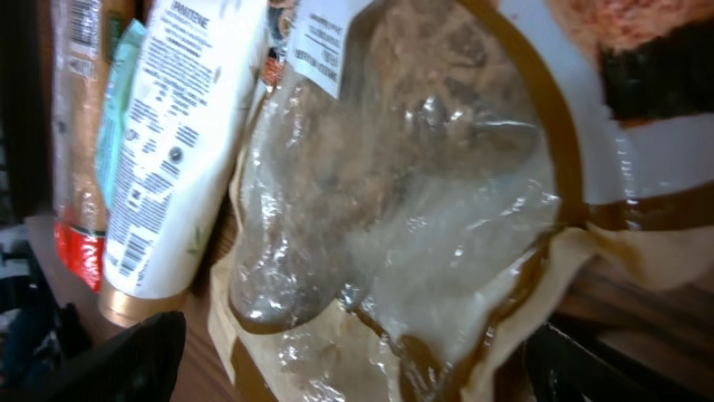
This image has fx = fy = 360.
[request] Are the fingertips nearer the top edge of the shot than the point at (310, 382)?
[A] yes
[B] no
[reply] A
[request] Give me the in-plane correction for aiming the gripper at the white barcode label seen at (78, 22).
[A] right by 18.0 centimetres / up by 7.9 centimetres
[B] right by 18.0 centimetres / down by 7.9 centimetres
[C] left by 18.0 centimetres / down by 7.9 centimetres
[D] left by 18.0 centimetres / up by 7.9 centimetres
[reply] D
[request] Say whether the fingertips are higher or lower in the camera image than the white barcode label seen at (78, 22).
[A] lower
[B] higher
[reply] A
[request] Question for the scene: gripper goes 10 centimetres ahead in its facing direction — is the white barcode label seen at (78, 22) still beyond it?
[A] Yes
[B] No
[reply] A
